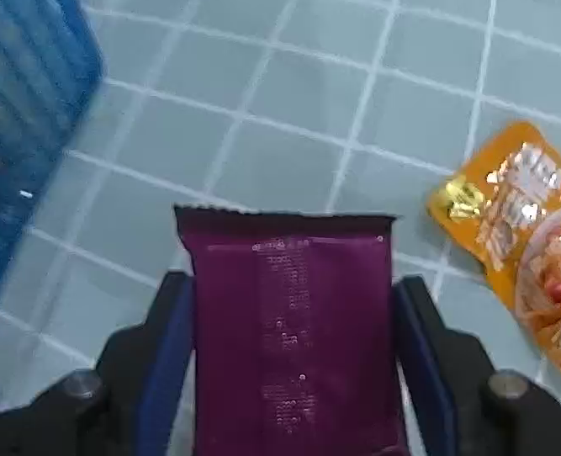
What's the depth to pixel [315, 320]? Its depth is about 11.7 cm.
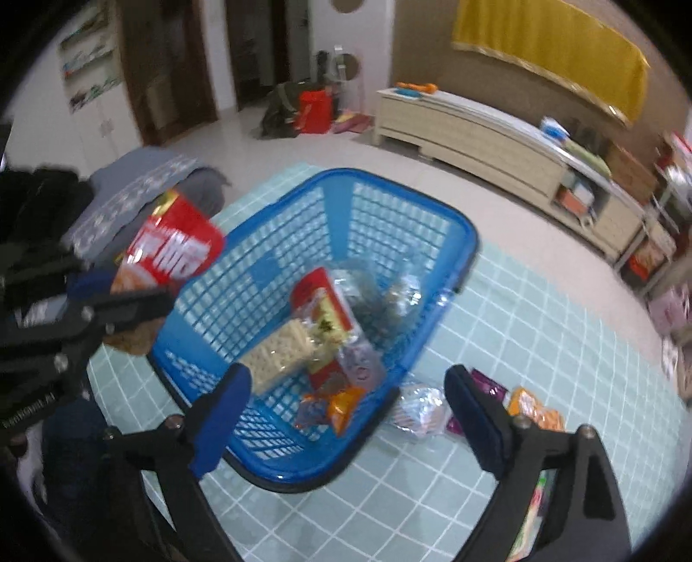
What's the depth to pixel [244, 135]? Its depth is about 171.8 cm.
